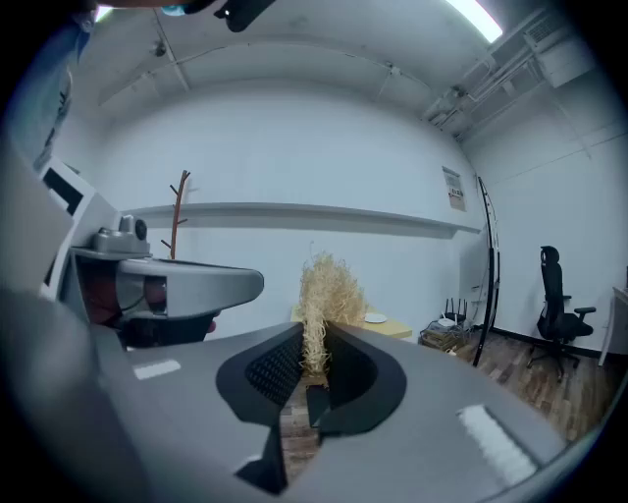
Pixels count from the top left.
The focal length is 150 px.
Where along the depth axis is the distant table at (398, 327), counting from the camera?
65.9 cm from the camera.
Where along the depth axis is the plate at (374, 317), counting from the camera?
79.0 cm from the camera.
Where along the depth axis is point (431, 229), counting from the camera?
140.9 cm from the camera.
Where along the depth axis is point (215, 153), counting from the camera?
95.3 cm from the camera.
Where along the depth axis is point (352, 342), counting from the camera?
7.3 cm from the camera.
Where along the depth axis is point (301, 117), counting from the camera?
109.2 cm from the camera.
